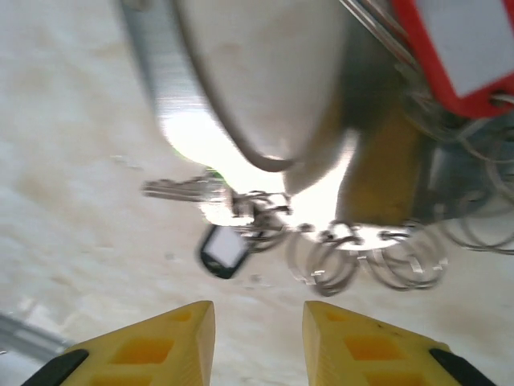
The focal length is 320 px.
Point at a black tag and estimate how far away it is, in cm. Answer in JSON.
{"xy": [223, 252], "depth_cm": 14.7}
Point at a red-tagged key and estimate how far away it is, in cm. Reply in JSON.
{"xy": [461, 39], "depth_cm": 7.2}
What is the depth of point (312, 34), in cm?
8.9
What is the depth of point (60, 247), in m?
0.198
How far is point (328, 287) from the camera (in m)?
0.137
